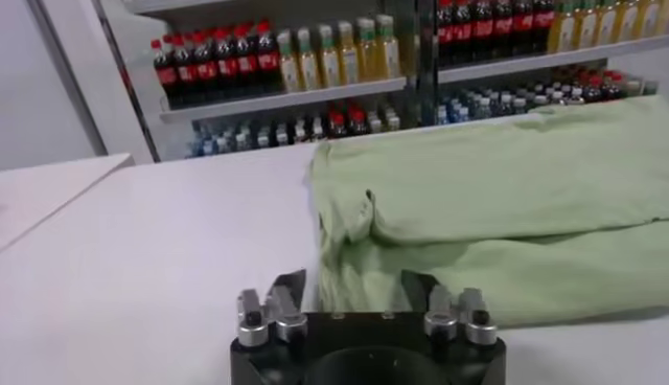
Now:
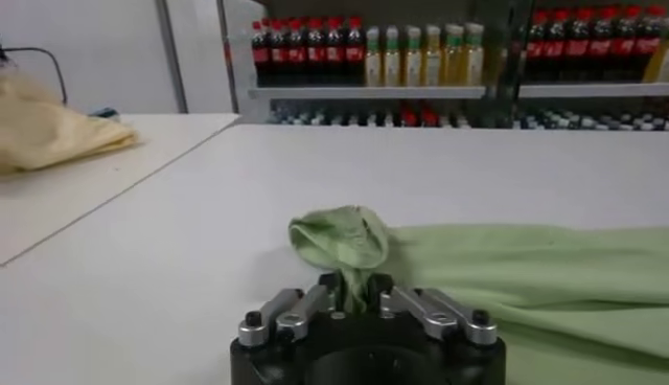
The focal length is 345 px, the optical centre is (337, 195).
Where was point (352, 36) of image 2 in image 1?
[262, 42]
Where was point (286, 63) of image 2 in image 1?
[197, 80]
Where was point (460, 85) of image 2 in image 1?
[381, 78]
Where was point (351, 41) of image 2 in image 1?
[262, 48]
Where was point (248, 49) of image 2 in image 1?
[151, 71]
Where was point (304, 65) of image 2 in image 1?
[217, 80]
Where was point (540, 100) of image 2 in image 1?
[460, 82]
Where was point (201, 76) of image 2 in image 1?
[112, 105]
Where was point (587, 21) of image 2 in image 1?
[489, 1]
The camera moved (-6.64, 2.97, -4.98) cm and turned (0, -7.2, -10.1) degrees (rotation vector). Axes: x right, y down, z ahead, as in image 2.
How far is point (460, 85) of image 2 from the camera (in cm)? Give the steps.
Match in image 1: (381, 78)
Lens distortion: small
With the camera's turn undone = (381, 78) rotated by (0, 7.2, 10.1) degrees = (446, 88)
Shift in x = 446 − 460 = -14 px
Pixels from centre = 446 − 337 = 109 px
Depth = (focal length × move right − pixels from centre × move ahead) ÷ shift = (345 × (-6.64) − 109 × (-4.98)) ÷ (-14) = (-2290.8 − (-542.82)) ÷ (-14) = -1747.98 ÷ (-14) = 124.9 cm
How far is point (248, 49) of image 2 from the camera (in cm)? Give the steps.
Match in image 1: (151, 71)
Lens distortion: small
With the camera's turn undone = (151, 71) rotated by (0, 7.2, 10.1) degrees = (226, 52)
Shift in x = 226 − 248 = -22 px
Pixels from centre = 226 − 337 = -111 px
Depth = (focal length × move right − pixels from centre × move ahead) ÷ shift = (345 × (-6.64) − (-111) × (-4.98)) ÷ (-22) = (-2290.8 − 552.78) ÷ (-22) = -2843.58 ÷ (-22) = 129.3 cm
